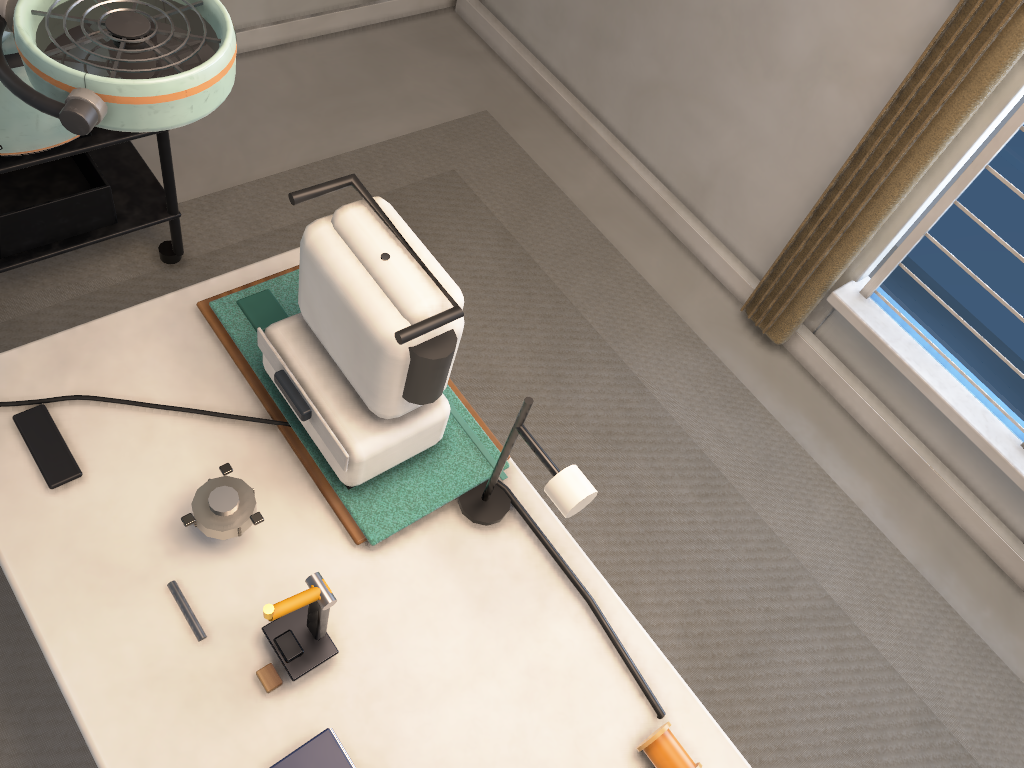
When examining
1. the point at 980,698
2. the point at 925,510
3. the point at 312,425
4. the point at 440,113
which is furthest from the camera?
the point at 440,113

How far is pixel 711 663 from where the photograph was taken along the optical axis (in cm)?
242.3

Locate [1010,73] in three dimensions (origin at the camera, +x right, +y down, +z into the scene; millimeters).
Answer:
(1353, -842, 2286)

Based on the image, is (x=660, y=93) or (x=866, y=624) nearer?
(x=866, y=624)

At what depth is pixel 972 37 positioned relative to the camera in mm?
2189

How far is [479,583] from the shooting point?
5.344 feet

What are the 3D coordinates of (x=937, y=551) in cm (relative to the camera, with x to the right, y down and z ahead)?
(144.0, 56.7, 285.0)

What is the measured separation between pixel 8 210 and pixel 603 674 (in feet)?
7.058

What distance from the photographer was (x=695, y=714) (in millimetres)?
1582

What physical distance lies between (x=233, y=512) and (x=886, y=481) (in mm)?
2342

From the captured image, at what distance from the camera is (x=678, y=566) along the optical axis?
2574 millimetres

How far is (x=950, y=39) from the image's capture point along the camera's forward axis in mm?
2234

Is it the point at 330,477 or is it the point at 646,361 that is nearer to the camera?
the point at 330,477

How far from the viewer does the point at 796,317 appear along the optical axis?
9.989ft

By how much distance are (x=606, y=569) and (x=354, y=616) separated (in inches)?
44.73

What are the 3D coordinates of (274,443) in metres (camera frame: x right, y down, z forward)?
(-0.478, 0.120, 1.695)

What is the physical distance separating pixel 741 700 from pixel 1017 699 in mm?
931

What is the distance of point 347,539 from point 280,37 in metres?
2.657

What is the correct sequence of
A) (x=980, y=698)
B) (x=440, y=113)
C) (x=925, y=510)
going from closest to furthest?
1. (x=980, y=698)
2. (x=925, y=510)
3. (x=440, y=113)

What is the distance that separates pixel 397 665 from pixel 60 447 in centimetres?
75.1

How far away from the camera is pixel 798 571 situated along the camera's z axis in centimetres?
266.2

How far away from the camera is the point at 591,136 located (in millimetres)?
3584

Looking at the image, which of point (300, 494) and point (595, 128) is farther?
point (595, 128)
